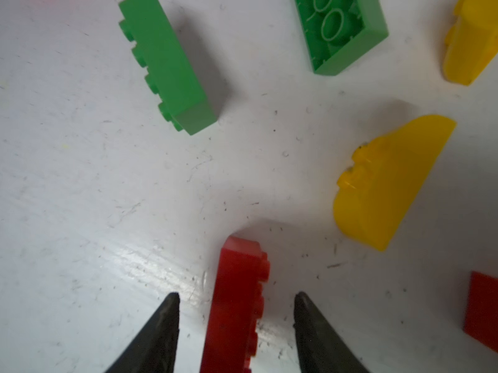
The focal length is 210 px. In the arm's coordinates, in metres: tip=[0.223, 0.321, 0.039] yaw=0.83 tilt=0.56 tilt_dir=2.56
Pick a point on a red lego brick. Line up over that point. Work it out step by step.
Red lego brick: pixel (243, 264)
Spot straight below the gripper: (238, 303)
Error right in the picture ≈ 0.004 m
Error up in the picture ≈ 0.017 m
Picture right, in the arm's axes = (cos(yaw), sin(yaw)) = (cos(0.83), sin(0.83)) = (0.675, 0.738)
Picture up, in the arm's axes = (-sin(yaw), cos(yaw)) = (-0.738, 0.675)
Move = error right * picture right + error up * picture up = 0.004 * (0.675, 0.738) + 0.017 * (-0.738, 0.675) = (-0.010, 0.014) m
New position = tip + move = (0.223, 0.321) + (-0.010, 0.014) = (0.213, 0.335) m
Distance to move = sqrt((-0.010)^2 + 0.014^2) = 0.017 m
Already lined up (within 0.02 m)? 0.017 < 0.02, so yes
